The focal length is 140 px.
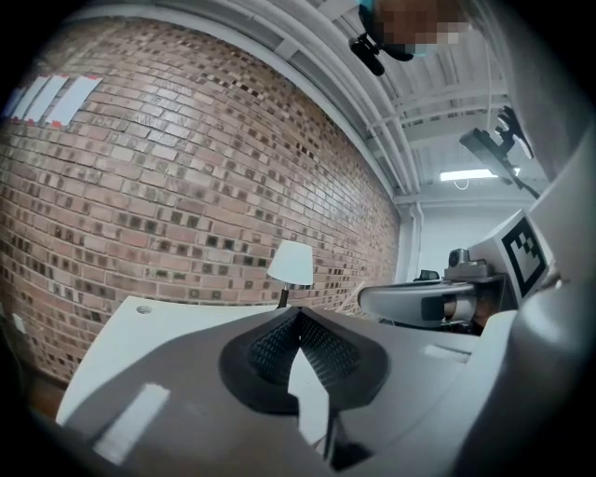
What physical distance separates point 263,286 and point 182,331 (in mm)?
444

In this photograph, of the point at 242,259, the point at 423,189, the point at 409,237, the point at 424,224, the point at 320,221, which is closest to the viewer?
the point at 242,259

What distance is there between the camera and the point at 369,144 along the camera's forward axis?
1.769 m

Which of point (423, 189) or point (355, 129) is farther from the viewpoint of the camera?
point (423, 189)

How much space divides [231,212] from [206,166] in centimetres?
24.1

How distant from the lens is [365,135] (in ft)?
5.657

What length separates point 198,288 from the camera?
0.519 meters

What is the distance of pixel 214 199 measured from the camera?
1.826ft

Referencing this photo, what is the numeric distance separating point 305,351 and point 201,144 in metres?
0.779

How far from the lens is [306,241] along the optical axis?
91.8 cm

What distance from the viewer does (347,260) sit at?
49.96 inches

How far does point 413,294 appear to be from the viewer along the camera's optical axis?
0.089 m

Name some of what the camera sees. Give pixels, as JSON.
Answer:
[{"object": "tabletop", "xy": [169, 321]}]

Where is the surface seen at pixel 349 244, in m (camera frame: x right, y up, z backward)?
(0.499, -0.063, -1.282)

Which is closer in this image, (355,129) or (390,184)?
(355,129)

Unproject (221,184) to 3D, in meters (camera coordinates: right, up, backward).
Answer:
(-0.342, 0.240, -0.571)

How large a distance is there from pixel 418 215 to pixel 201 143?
3595 millimetres

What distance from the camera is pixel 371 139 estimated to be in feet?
5.763
